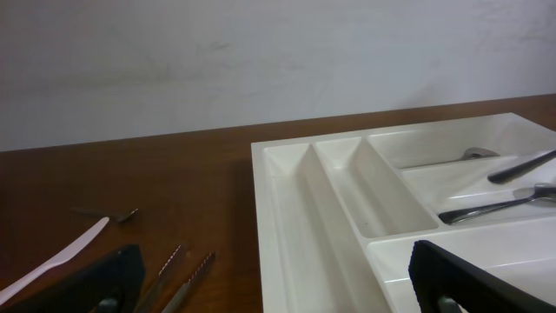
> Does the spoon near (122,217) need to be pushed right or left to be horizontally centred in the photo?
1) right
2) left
1
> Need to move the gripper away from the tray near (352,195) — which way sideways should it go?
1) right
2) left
2
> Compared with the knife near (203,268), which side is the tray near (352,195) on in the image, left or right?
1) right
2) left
1
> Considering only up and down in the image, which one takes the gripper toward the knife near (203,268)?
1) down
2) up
1
